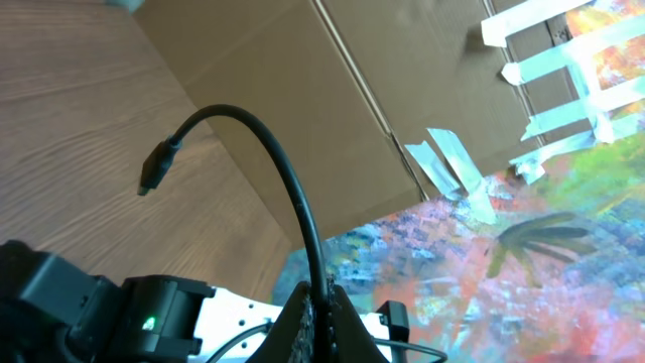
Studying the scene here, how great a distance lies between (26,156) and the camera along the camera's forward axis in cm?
50.3

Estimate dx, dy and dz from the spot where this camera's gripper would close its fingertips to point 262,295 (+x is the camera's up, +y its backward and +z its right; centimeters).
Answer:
(-25.8, -74.3, -15.5)

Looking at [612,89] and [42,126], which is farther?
[612,89]

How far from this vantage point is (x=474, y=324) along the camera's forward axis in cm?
108.3

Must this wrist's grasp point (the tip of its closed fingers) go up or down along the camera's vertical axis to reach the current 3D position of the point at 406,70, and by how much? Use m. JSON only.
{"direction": "up", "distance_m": 0.296}

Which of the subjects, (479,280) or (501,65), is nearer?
(501,65)

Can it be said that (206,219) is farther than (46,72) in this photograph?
Yes

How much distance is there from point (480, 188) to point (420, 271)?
33.3 centimetres

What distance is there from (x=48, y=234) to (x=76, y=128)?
0.206m

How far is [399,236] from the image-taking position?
3.248 feet

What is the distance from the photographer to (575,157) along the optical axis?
782 mm

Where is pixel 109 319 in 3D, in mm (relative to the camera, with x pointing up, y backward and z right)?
(-115, -271, -179)

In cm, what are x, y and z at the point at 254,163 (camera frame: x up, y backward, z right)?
(5.3, -95.4, -20.1)

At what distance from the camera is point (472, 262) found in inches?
38.61

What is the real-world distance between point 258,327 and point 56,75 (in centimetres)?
62.5

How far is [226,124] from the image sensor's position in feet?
3.006

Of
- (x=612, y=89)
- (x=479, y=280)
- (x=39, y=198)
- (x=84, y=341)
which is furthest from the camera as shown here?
(x=479, y=280)

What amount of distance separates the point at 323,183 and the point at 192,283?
2.168ft

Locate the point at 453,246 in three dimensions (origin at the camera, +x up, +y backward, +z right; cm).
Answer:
(-19.1, -96.8, 38.4)

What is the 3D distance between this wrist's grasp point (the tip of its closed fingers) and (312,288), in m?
0.008

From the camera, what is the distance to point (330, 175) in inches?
36.39

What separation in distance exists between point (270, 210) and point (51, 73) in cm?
61.1

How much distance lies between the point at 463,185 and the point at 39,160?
2.914 feet

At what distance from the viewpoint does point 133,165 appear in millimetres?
661

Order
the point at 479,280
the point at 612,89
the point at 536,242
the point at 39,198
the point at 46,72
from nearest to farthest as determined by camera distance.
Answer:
the point at 39,198
the point at 46,72
the point at 612,89
the point at 536,242
the point at 479,280

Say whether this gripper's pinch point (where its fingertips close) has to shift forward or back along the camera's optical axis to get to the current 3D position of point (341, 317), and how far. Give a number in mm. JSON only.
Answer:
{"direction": "back", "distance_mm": 25}

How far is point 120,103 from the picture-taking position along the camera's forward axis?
27.24 inches
